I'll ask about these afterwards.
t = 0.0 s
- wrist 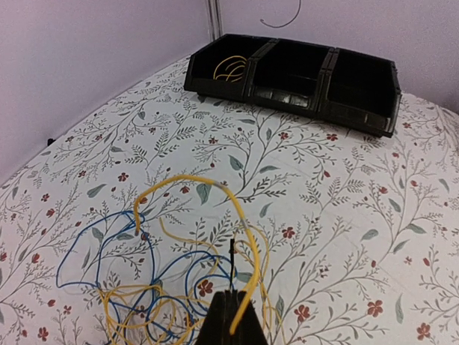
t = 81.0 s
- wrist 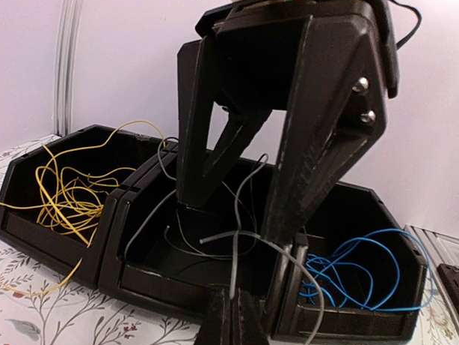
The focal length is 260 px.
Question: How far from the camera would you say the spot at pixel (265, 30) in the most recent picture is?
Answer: 9.3 cm.

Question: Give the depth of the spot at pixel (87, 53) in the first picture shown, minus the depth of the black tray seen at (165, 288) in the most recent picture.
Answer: 29.5 cm.

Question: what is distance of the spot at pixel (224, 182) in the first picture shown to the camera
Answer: 32.2 cm.

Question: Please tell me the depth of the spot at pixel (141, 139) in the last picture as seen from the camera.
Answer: 28.4 cm.

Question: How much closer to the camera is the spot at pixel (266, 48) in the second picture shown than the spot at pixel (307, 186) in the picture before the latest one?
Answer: 20.1 cm.

